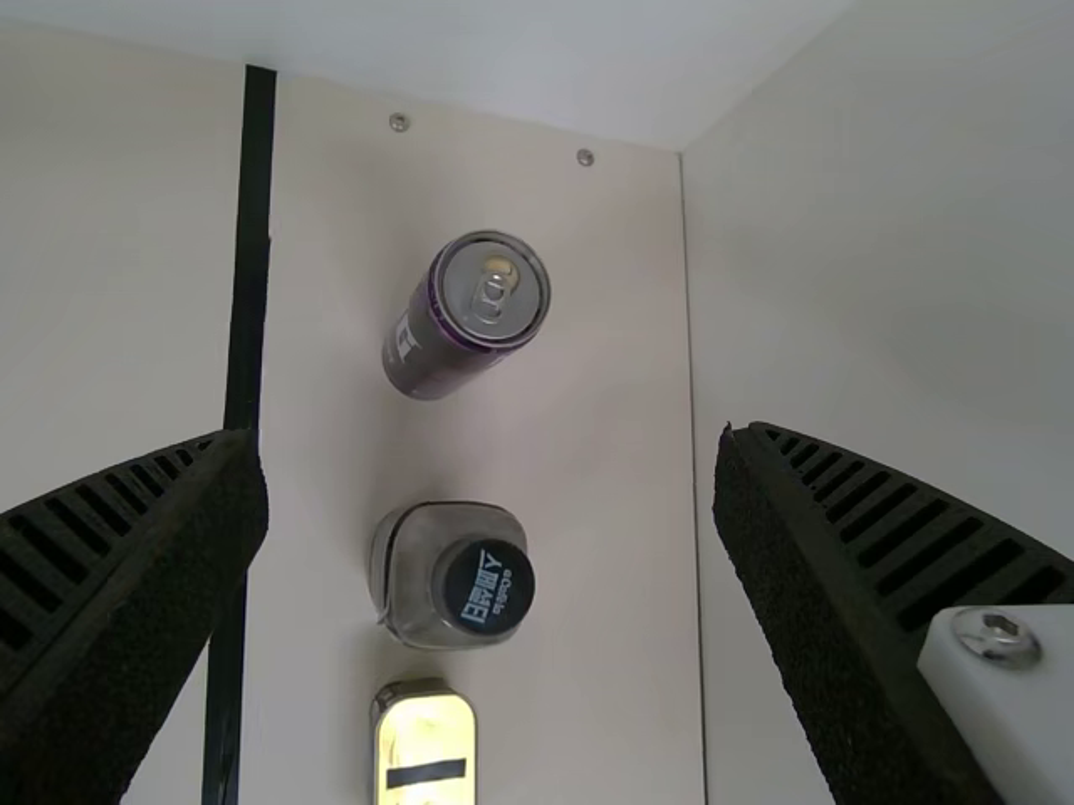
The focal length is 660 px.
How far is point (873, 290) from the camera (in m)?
0.352
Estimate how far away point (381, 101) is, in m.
0.448
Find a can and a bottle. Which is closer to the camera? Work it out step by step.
Can: at (479, 302), depth ≈ 29.2 cm
Bottle: at (453, 582), depth ≈ 25.6 cm
Depths: 25.6 < 29.2
Answer: bottle
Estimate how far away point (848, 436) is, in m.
0.364
